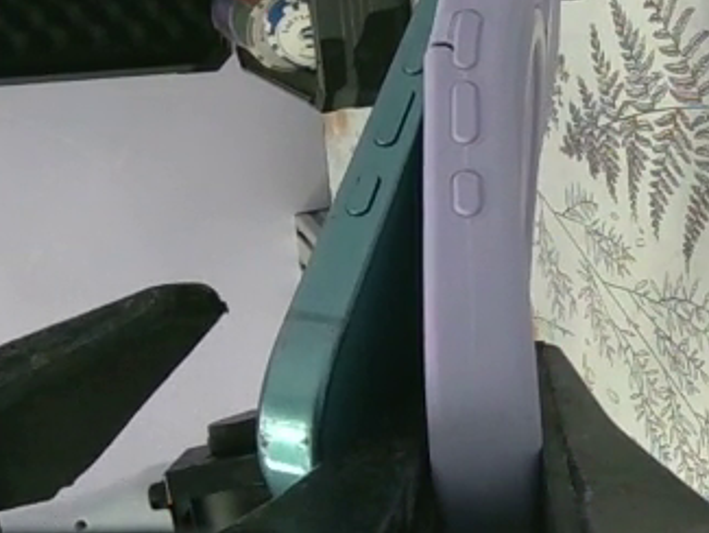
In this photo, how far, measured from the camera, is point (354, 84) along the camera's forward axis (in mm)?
467

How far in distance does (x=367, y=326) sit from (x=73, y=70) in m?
0.585

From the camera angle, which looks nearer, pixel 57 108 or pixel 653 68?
pixel 653 68

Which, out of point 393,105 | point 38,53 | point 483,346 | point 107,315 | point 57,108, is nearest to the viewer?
point 483,346

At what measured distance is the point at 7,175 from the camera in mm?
722

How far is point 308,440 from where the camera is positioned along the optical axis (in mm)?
102

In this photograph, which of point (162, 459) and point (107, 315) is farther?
point (162, 459)

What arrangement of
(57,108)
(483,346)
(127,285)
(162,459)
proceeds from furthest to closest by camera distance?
(162,459)
(127,285)
(57,108)
(483,346)

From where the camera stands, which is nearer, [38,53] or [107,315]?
[107,315]

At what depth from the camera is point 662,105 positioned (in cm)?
28.4

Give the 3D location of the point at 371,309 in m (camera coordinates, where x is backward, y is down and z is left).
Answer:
(-0.111, 0.005, -0.002)

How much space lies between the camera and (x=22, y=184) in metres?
0.727

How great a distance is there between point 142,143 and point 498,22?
644 millimetres

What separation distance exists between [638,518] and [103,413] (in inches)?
4.76

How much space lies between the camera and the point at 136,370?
169 millimetres

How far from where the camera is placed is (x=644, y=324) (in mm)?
319

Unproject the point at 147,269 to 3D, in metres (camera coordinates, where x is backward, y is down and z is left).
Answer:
(-0.776, 0.002, 0.159)

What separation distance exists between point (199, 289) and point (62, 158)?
600 millimetres

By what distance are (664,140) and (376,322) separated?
0.672 ft

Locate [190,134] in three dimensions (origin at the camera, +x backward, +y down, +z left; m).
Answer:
(-0.751, -0.102, 0.122)

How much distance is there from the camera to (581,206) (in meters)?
0.345

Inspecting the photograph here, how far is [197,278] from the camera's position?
79.3 cm
